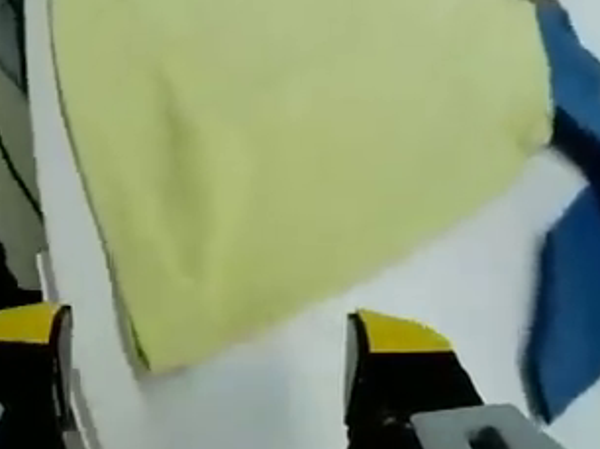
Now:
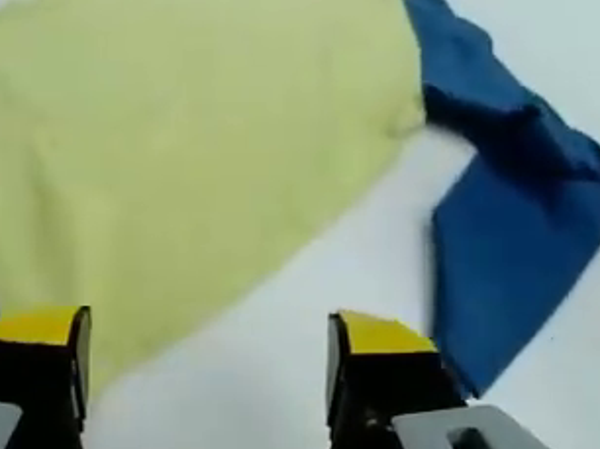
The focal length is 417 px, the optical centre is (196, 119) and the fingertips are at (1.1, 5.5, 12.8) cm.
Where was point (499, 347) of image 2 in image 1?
[575, 378]
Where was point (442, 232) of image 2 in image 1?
[551, 255]
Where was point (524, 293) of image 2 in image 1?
out of view
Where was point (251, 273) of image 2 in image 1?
[379, 257]
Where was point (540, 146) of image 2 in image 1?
out of view
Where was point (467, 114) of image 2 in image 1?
[587, 146]
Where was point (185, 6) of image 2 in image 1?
out of view
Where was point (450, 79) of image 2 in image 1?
[574, 106]
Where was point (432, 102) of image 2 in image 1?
[559, 124]
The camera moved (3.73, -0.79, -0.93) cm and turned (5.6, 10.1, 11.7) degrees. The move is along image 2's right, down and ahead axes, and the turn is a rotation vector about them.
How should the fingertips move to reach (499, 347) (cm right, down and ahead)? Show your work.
Same point in image 1: (575, 378)
Lens distortion: too large to triangulate
Depth ≈ 12.8 cm
Right of the camera ≈ 13.6 cm
Down from the camera ≈ 10.2 cm
From the fingertips = (right, down, depth) - fingertips = (13.6, 10.2, 12.8) - (1.1, 5.5, 12.8) = (12.5, 4.7, 0.0) cm
Would closing now pinch that exact spot? no
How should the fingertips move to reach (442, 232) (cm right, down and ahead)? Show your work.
Same point in image 1: (551, 255)
Lens distortion: too large to triangulate
Depth ≈ 17.4 cm
Right of the camera ≈ 12.1 cm
Down from the camera ≈ 5.6 cm
From the fingertips = (right, down, depth) - fingertips = (12.1, 5.6, 17.4) - (1.1, 5.5, 12.8) = (11.0, 0.1, 4.6) cm
Would closing now pinch that exact spot? no
